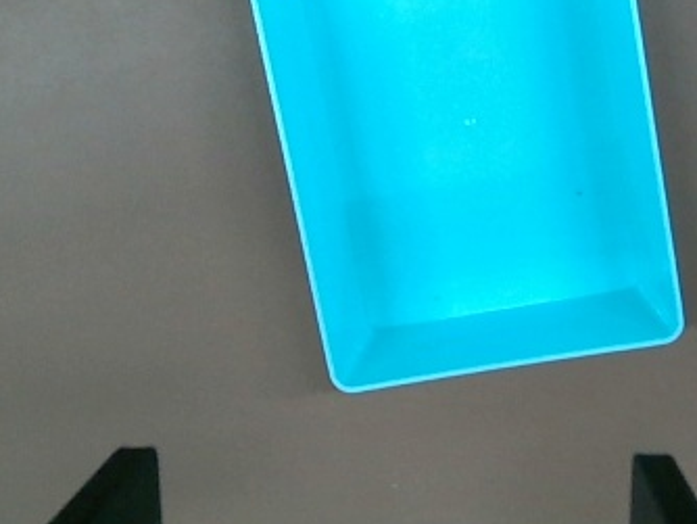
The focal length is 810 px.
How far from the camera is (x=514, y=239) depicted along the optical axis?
60.8 cm

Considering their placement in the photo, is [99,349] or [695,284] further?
[99,349]

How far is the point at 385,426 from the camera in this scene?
66.9cm

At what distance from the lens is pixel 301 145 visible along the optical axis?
1.824 ft

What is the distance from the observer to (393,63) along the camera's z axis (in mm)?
593

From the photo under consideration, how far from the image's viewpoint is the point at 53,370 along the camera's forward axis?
0.707 m

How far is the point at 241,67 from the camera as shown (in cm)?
62.1

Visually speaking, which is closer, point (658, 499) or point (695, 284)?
point (658, 499)

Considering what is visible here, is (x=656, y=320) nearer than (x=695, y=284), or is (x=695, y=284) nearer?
(x=656, y=320)

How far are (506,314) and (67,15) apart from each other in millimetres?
407

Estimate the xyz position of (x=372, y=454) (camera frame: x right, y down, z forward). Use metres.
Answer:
(0.022, 0.154, 0.676)

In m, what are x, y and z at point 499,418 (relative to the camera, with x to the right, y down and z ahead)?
(0.122, 0.124, 0.650)

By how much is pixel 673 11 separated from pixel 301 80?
0.905 ft

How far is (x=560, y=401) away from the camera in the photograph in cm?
63.8

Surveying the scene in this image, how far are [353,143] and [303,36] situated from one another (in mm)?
87

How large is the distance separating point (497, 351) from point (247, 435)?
238 mm

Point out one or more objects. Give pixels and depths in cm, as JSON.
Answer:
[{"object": "turquoise bin", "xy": [462, 124], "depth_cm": 59.4}]

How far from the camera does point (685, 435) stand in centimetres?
62.7
